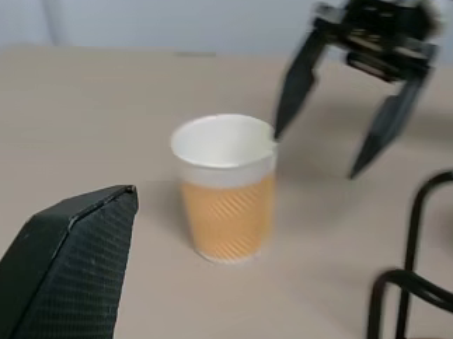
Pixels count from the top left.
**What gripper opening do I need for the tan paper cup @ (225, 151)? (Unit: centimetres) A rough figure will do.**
6 cm.

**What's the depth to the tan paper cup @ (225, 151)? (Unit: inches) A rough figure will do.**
15 in.

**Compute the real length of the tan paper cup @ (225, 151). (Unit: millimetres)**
103 mm.

